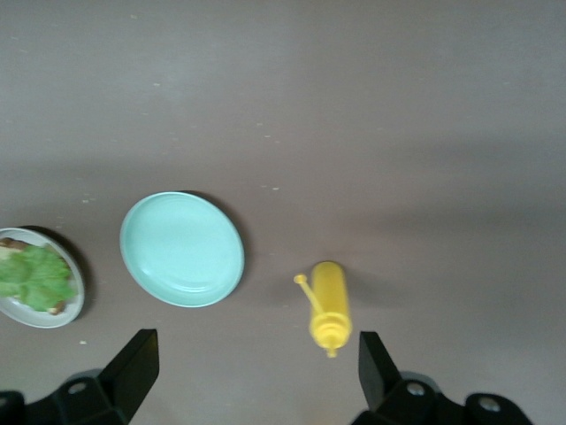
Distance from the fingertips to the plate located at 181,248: 42.5 cm.
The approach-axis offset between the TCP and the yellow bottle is 22.3 cm.
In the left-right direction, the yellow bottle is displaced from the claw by 6.6 cm right.
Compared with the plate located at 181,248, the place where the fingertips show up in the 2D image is lower.
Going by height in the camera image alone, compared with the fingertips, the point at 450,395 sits lower.
